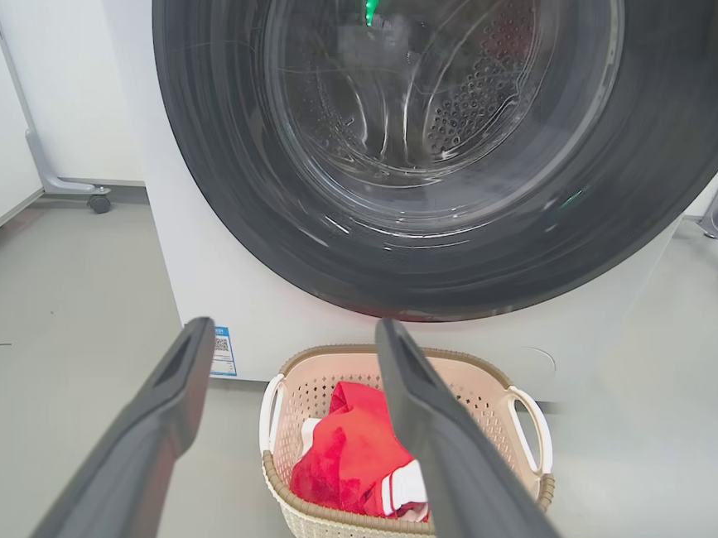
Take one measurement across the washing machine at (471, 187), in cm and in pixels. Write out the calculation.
True span ≈ 51.6 cm
Opposite edges: (146, 187), (703, 187)
Span in the image = 703 − 146 = 557 px
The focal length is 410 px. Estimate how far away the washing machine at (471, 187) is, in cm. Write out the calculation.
Distance from the camera = focal length × true span ÷ span in the image = 410 × 51.6 ÷ 557 = 38.0 cm
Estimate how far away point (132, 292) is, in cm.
82.7
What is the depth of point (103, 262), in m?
0.92
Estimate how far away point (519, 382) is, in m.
0.54
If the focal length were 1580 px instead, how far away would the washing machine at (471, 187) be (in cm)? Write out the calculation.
Distance from the camera = focal length × true span ÷ span in the image = 1580 × 51.6 ÷ 557 = 146.4 cm
